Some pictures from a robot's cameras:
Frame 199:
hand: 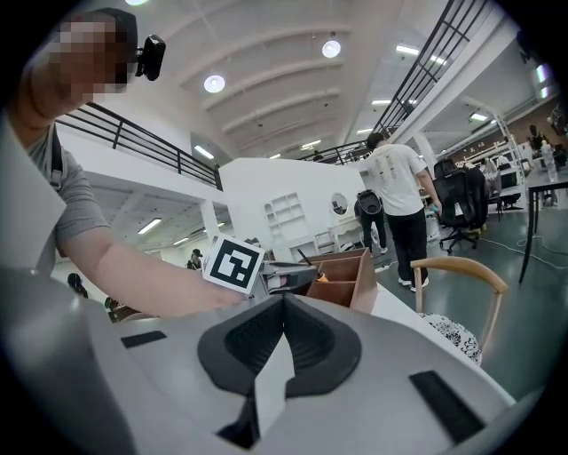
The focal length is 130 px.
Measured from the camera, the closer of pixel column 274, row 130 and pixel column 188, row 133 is pixel column 188, row 133.
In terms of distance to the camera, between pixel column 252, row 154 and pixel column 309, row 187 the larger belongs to pixel column 252, row 154.
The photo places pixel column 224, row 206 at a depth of 378 cm.
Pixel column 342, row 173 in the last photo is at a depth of 334 cm.
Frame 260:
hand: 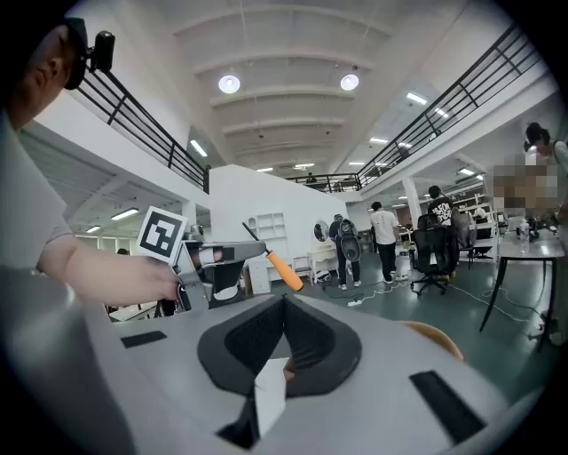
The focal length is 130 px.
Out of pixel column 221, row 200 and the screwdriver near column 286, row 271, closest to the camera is the screwdriver near column 286, row 271.
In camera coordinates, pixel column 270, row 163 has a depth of 744 cm.
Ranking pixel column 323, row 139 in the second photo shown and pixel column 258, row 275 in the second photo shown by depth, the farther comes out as pixel column 323, row 139 in the second photo shown.
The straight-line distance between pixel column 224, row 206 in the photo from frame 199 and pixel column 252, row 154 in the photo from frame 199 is 492 cm.
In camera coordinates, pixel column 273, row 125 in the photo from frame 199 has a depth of 551 cm.
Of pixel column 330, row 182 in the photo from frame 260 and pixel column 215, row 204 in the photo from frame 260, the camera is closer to pixel column 215, row 204 in the photo from frame 260.
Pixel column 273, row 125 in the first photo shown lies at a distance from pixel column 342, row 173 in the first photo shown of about 461 cm.
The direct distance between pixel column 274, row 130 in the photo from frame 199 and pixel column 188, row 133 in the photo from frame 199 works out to 427 cm.
